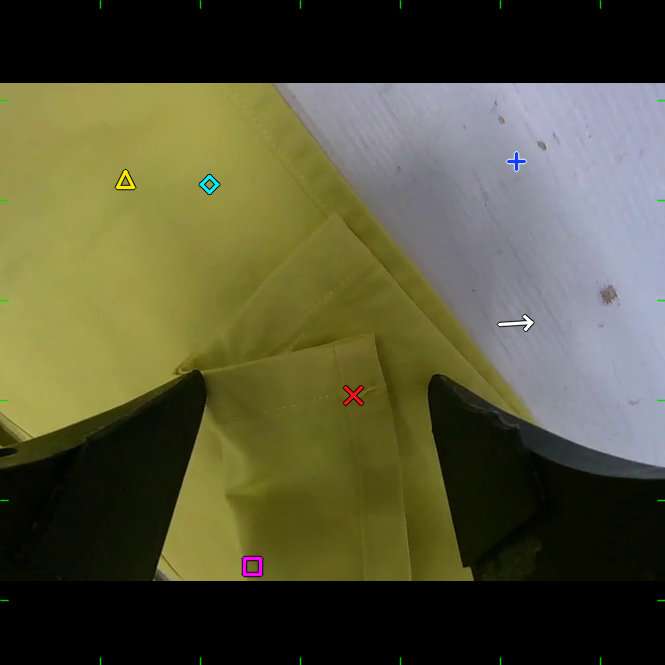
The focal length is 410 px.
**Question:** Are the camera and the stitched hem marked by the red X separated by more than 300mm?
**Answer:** nope

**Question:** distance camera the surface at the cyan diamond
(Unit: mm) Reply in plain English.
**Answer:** Somewhere near 145mm.

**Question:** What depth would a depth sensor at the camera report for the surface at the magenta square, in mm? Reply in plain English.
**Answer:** Approximately 181mm.

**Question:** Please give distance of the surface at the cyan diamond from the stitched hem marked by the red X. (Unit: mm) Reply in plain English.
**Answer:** Around 94mm, point to point.

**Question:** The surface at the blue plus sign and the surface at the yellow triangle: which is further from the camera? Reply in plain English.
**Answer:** Farther: the surface at the yellow triangle

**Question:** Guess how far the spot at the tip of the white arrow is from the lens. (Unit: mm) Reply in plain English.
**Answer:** The camera is 143mm from the spot at the tip of the white arrow.

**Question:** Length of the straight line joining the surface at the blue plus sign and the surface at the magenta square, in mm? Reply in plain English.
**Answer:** Somewhere around 192mm.

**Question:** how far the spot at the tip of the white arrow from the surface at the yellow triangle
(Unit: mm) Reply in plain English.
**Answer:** Estimated: 157mm.

